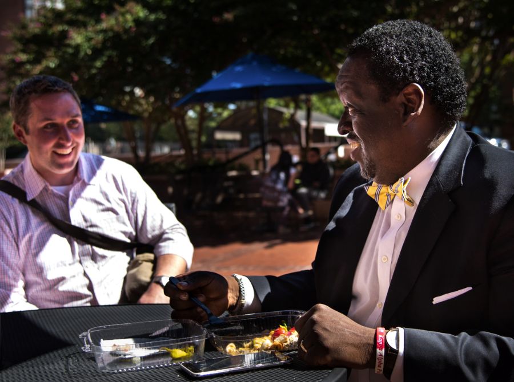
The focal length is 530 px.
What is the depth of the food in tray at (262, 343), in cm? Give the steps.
Edges: (226, 345), (298, 340)
Physical size ≈ 21.1 cm
Apparent size = √((298 − 226)² + (345 − 340)²) = 72 px
Depth = focal length × physical size ÷ apparent size = 530 × 21.1 ÷ 72 = 155.3 cm
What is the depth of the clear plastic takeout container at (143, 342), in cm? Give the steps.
Edges: (82, 349), (206, 336)
Physical size ≈ 35.7 cm
Apparent size = √((206 − 82)² + (349 − 336)²) = 125 px
Depth = focal length × physical size ÷ apparent size = 530 × 35.7 ÷ 125 = 151.4 cm
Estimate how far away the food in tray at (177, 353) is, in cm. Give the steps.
Edges: (160, 350), (194, 348)
Physical size ≈ 9.8 cm
Apparent size = √((194 − 160)² + (350 − 348)²) = 34 px
Depth = focal length × physical size ÷ apparent size = 530 × 9.8 ÷ 34 = 152.8 cm
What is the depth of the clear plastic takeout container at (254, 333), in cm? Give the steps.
Edges: (208, 335), (295, 329)
Physical size ≈ 27.2 cm
Apparent size = √((295 − 208)² + (335 − 329)²) = 87 px
Depth = focal length × physical size ÷ apparent size = 530 × 27.2 ÷ 87 = 165.7 cm
